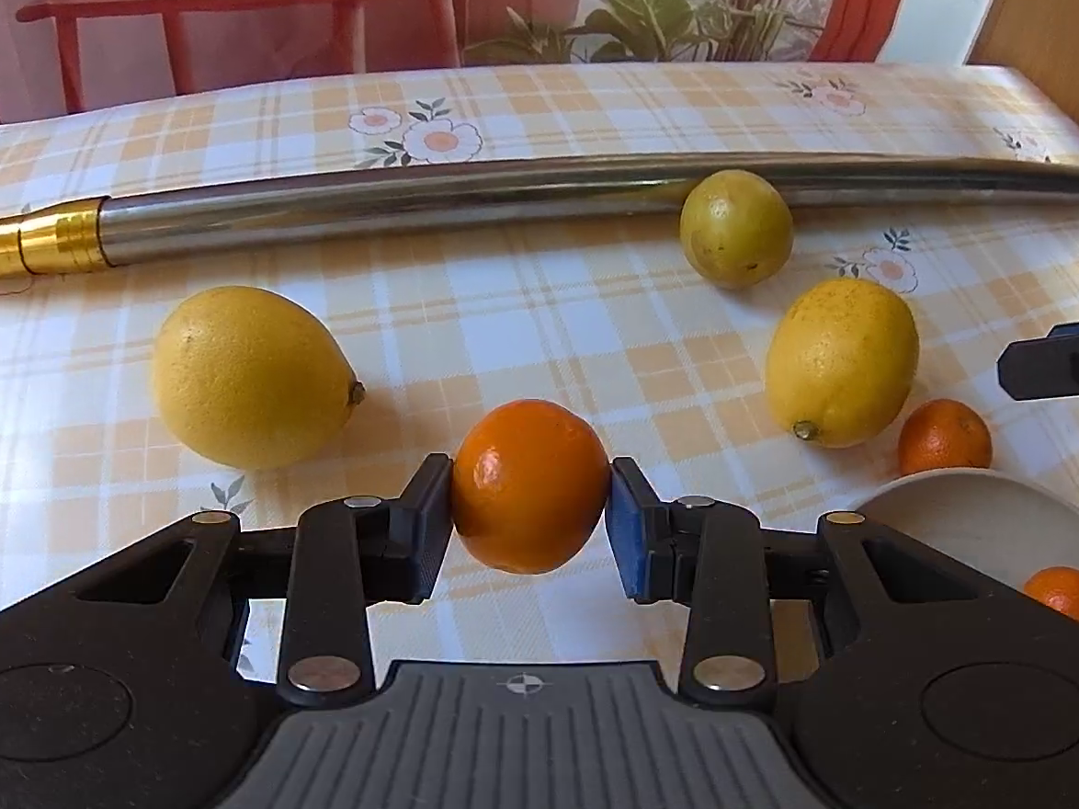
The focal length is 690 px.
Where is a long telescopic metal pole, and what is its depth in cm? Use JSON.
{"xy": [447, 201], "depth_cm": 27.3}
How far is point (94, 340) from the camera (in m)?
0.23
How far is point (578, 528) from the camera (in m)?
0.14
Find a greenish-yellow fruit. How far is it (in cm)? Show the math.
Position in the image: (736, 229)
Edges: (708, 177), (762, 280)
Size in pixels = √((762 - 708)² + (280 - 177)²) = 116 px
Actual size ≈ 4.7 cm
Distance = focal length × actual size / size in pixels = 690 × 4.7 / 116 = 28.0 cm
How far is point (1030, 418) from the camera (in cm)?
25.0
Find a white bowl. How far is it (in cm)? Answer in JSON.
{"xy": [989, 514], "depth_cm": 19.7}
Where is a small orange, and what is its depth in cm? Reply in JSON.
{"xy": [943, 436], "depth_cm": 20.9}
